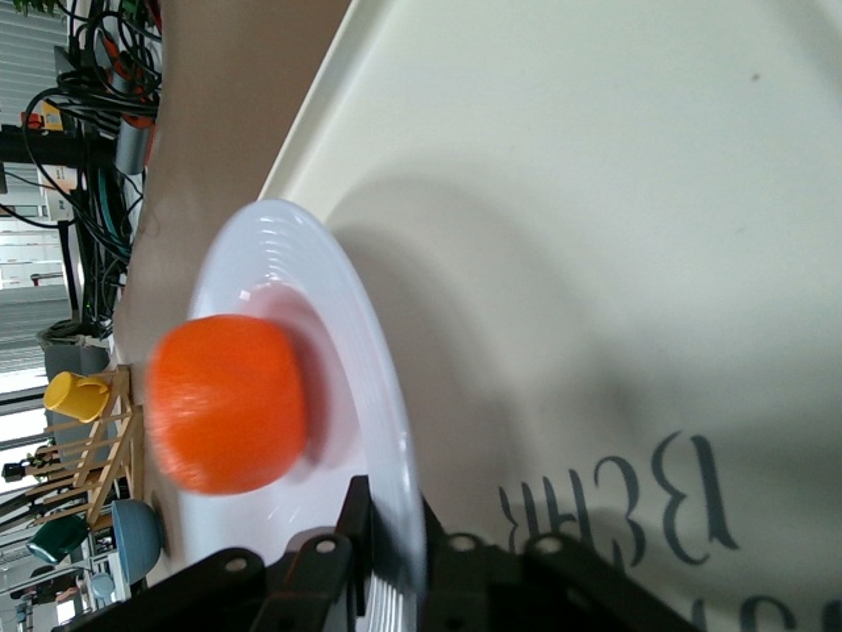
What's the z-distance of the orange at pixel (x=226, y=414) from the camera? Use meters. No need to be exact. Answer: 0.21 meters.
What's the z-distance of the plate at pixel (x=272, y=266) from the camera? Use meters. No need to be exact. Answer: 0.22 meters.
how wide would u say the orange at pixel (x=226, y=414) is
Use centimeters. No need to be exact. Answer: 7 centimeters.
